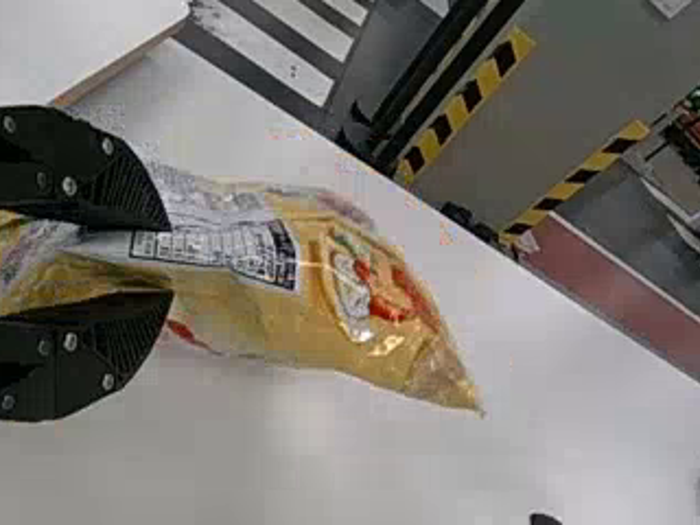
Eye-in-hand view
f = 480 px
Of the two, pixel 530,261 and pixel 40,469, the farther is pixel 530,261.
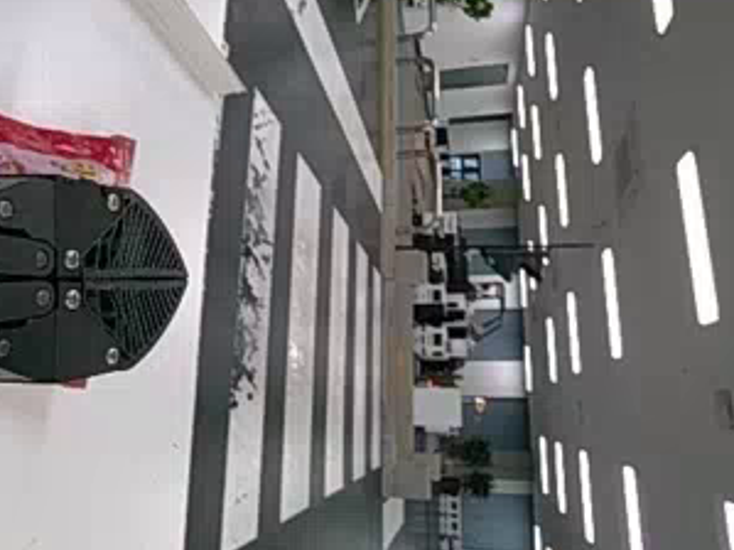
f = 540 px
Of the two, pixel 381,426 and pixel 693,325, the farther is pixel 381,426.
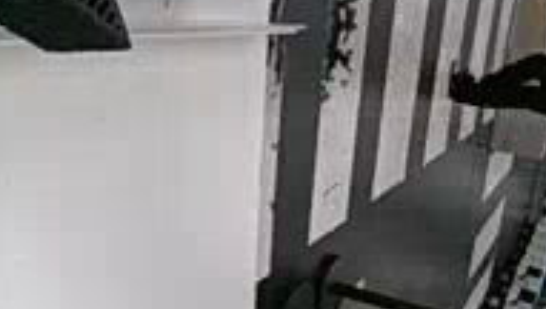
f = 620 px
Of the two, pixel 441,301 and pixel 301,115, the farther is pixel 441,301.
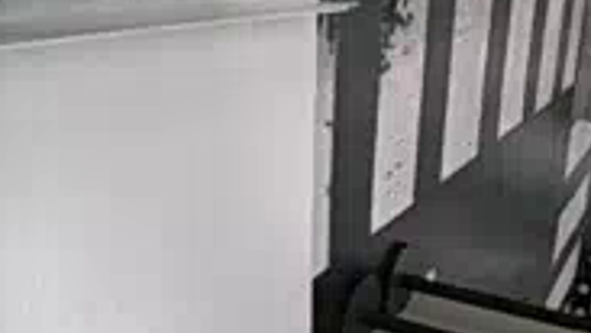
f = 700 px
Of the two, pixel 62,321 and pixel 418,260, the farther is pixel 418,260.
